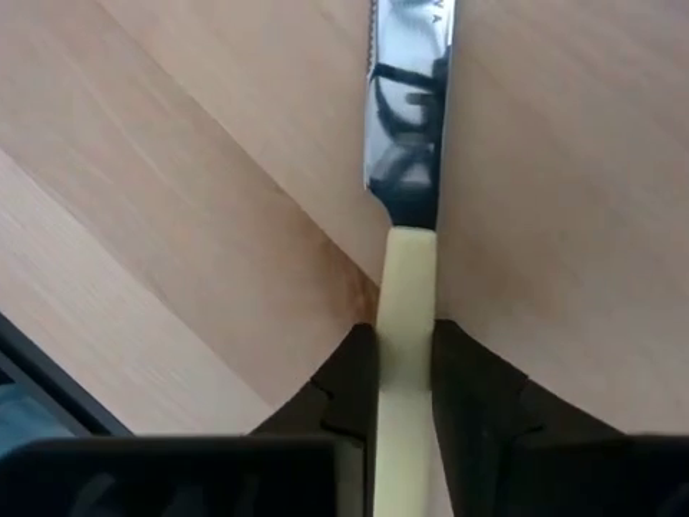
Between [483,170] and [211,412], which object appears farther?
[211,412]

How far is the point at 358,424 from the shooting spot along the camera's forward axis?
62 millimetres

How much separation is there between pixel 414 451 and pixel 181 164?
84mm

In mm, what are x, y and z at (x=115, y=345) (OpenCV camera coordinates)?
(-61, 23, 125)

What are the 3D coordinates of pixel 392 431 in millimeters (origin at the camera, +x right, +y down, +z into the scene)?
(11, 38, 102)

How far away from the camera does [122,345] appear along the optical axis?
124 mm

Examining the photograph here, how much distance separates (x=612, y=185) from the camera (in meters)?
0.091

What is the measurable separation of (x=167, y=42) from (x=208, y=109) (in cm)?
1.6

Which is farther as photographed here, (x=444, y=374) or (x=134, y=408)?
(x=134, y=408)

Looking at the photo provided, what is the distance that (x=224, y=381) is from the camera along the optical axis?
122 millimetres

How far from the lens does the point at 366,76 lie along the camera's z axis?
0.310 feet

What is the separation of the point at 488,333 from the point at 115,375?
10.0 cm

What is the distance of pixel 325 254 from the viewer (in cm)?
10.7

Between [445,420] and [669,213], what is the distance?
0.198 feet

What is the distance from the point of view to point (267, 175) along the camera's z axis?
0.105 m

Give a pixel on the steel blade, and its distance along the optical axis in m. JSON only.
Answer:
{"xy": [409, 99], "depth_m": 0.092}

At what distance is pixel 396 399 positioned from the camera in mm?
102

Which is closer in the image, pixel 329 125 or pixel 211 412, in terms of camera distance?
pixel 329 125
